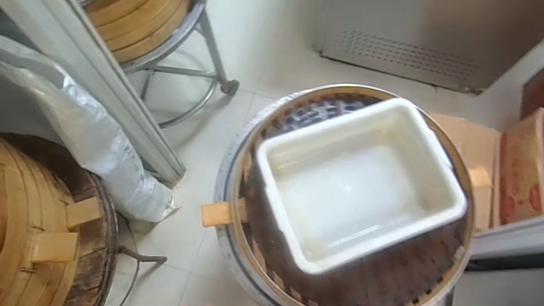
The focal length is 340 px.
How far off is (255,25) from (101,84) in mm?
1788

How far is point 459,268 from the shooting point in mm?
679

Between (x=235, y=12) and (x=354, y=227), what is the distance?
199.9 centimetres

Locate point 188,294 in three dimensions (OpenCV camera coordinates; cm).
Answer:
(-31.6, 53.7, 128.4)

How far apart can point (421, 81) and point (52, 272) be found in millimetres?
1597

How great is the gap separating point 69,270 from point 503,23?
1.528 metres

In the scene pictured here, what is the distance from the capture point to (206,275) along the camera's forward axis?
51.99 inches

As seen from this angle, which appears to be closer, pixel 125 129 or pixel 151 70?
pixel 125 129

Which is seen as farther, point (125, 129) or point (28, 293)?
point (125, 129)

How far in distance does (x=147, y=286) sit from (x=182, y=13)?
977mm

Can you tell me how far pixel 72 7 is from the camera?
0.583 meters

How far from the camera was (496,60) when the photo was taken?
1365 mm

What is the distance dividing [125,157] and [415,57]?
1236mm

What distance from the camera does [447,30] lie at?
4.526ft

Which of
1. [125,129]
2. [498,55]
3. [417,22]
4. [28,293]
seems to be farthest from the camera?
[417,22]

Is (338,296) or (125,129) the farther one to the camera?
(125,129)

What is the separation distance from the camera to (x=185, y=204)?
1.385m

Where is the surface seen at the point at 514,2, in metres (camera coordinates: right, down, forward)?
(0.816, -0.507, 1.143)

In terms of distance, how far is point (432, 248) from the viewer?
2.323 feet

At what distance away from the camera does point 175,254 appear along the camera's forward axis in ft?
4.379

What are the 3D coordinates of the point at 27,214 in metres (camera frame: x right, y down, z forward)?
(-0.426, 0.108, 0.599)

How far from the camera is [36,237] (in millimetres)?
608

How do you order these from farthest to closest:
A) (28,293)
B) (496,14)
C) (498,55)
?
(498,55)
(496,14)
(28,293)
